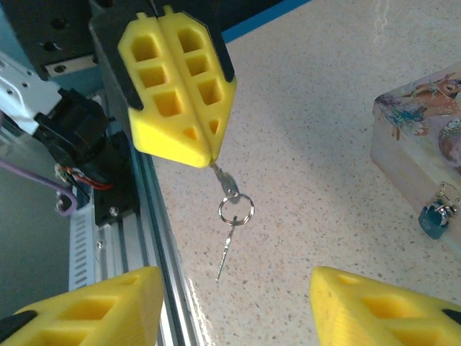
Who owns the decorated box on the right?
Can't tell from the photo.

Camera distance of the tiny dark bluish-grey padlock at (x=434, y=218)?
254 millimeters

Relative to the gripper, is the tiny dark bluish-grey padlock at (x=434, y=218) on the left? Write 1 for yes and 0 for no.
0

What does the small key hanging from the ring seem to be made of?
Metal

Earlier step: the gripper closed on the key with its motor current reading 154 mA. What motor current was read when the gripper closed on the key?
The motor current reading was 154 mA.

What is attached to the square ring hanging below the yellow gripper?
The ring is round; a small key.

